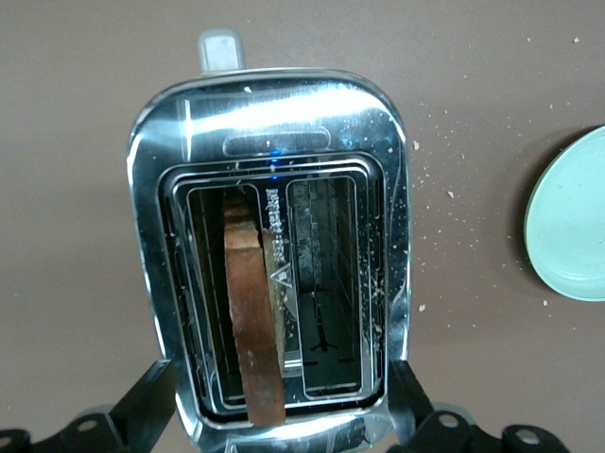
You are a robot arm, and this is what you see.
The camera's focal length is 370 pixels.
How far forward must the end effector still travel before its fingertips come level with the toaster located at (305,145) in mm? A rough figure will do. approximately 30 millimeters
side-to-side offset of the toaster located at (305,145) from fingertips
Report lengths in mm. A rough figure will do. 10 millimeters right
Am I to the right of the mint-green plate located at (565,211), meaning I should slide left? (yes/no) no
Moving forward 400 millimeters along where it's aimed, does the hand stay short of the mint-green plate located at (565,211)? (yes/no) no
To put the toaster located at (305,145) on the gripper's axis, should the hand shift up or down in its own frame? up
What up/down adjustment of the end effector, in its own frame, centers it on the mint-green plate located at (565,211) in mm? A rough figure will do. 62 millimeters up
